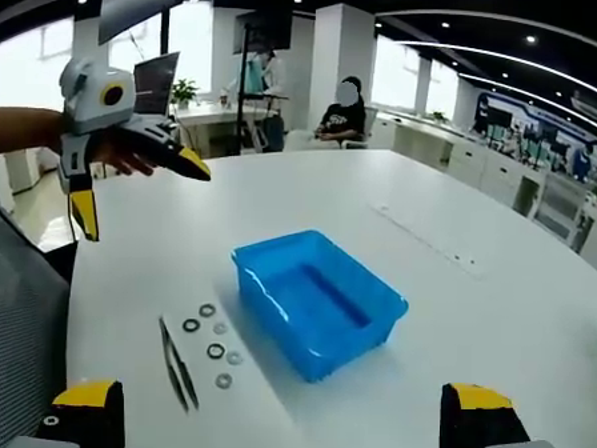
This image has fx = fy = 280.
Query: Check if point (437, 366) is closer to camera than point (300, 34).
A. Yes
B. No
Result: A
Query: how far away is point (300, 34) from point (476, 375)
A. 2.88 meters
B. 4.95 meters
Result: B
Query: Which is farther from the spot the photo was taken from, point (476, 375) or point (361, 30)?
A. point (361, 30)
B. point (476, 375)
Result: A
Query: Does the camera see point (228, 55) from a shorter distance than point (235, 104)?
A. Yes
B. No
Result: B
